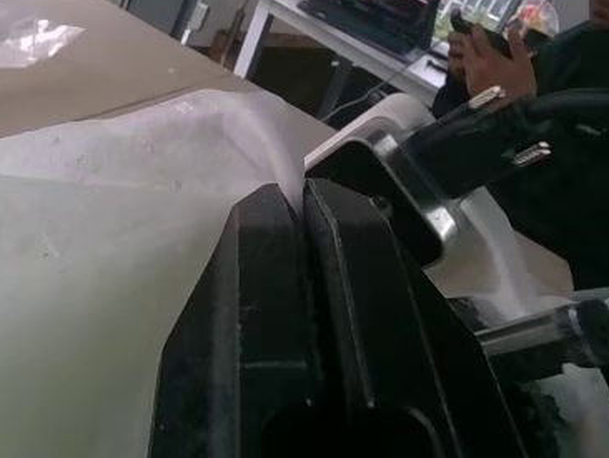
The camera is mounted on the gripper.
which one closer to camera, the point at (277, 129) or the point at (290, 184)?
The point at (290, 184).
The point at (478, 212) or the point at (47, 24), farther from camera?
The point at (47, 24).
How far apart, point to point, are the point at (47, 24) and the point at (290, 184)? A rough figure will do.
454 mm.
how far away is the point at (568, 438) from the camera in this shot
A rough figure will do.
173 mm.
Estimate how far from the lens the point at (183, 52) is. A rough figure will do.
663 mm.
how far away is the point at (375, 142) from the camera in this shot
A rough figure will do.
147 mm.
